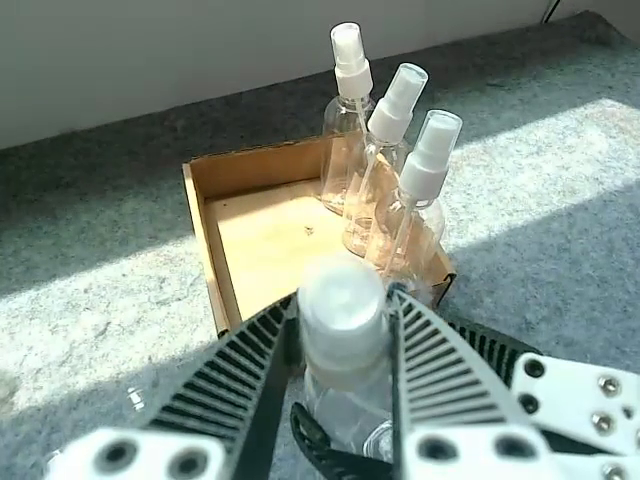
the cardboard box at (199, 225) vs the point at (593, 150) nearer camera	The cardboard box at (199, 225)
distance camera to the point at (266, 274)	13.0 inches
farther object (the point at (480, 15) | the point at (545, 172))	The point at (480, 15)
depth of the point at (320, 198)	14.9 inches
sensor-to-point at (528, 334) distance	12.2 inches
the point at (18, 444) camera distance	9.9 inches
